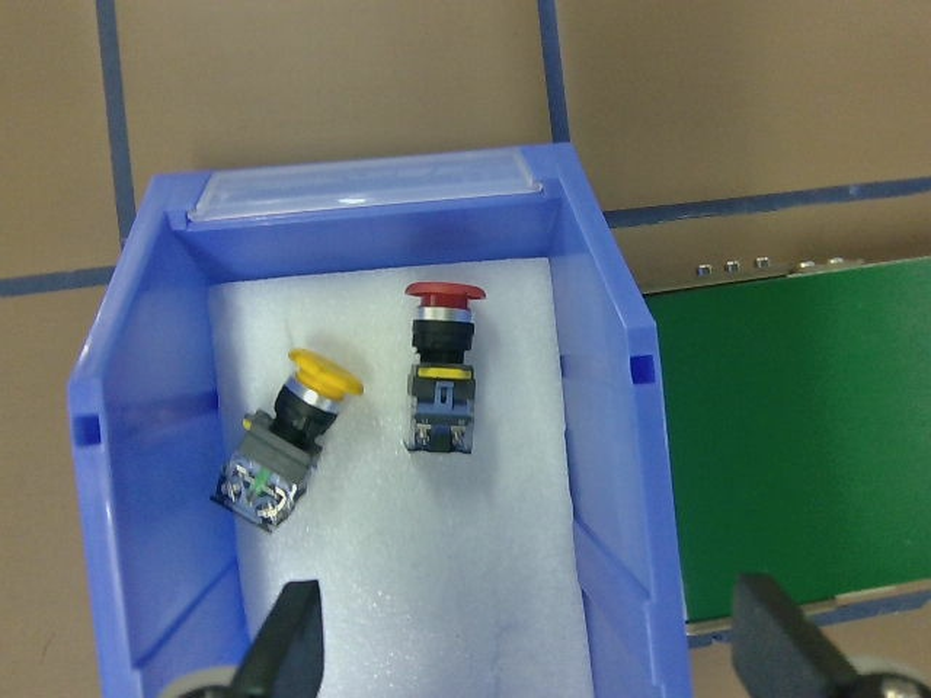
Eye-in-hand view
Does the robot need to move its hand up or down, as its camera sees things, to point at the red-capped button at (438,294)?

up

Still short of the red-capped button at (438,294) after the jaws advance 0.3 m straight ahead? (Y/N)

N

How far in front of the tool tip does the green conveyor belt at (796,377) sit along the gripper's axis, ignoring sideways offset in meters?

0.150 m

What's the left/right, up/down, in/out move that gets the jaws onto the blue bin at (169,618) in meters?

left: 0.129 m, down: 0.057 m and forward: 0.096 m

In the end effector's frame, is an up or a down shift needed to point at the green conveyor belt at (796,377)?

up

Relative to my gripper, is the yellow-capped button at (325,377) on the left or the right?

left

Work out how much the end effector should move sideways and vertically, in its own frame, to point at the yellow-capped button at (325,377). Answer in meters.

left: 0.078 m and up: 0.031 m

